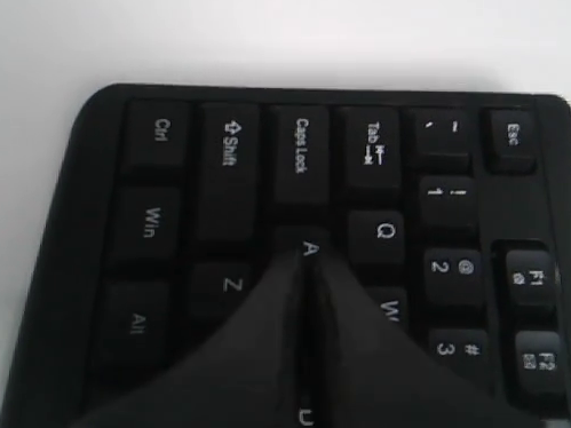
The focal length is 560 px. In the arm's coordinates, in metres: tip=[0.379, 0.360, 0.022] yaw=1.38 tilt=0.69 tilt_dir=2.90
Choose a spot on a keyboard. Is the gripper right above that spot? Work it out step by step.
Keyboard: pixel (164, 195)
Where the gripper would land: (297, 325)
Gap right in the image ≈ -0.035 m
Gap up in the image ≈ 0.031 m
Image right, in the arm's axes = (cos(yaw), sin(yaw)) = (cos(1.38), sin(1.38)) = (0.190, 0.982)
Image up, in the arm's axes = (-sin(yaw), cos(yaw)) = (-0.982, 0.190)
Move = gap right · image right + gap up · image up = -0.035 · (0.190, 0.982) + 0.031 · (-0.982, 0.190) = (-0.037, -0.028) m
New position = tip + move = (0.379, 0.360) + (-0.037, -0.028) = (0.342, 0.332) m
Distance to move = √((-0.037)² + (-0.028)²) = 0.046 m
Lined up (within 0.02 m)? 0.046 ≥ 0.02, so no
